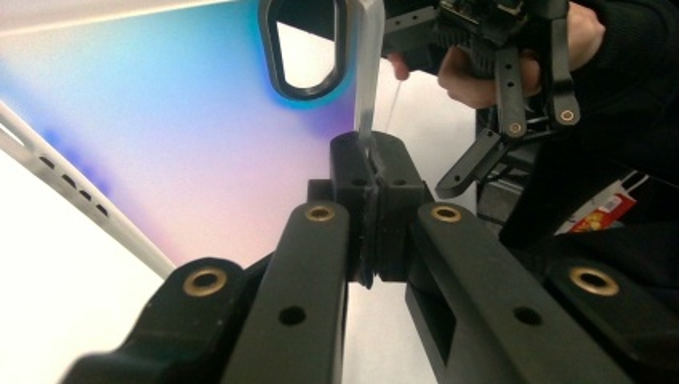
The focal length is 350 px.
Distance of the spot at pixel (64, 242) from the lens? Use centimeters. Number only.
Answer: 23
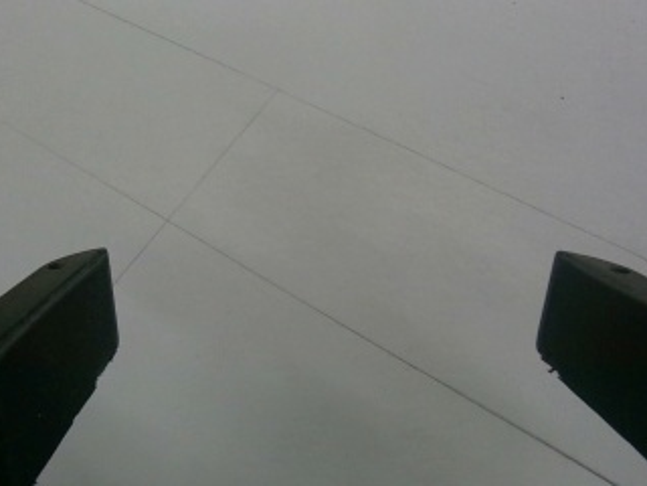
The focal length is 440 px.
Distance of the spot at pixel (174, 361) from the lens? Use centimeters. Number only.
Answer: 17
